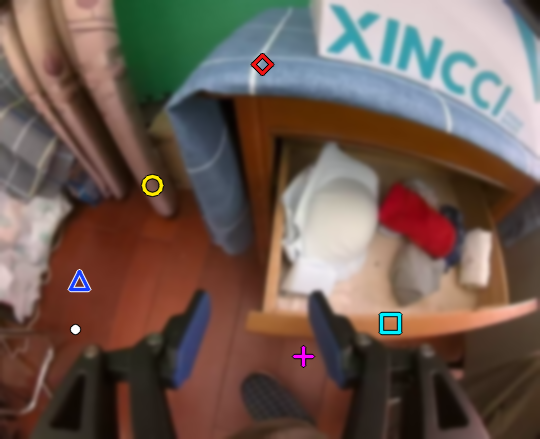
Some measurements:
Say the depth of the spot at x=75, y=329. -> 43 centimeters
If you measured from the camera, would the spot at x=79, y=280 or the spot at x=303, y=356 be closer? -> the spot at x=303, y=356
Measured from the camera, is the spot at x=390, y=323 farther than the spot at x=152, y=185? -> no
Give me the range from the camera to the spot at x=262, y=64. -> 11 centimeters
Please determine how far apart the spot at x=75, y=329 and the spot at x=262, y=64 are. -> 79 centimeters
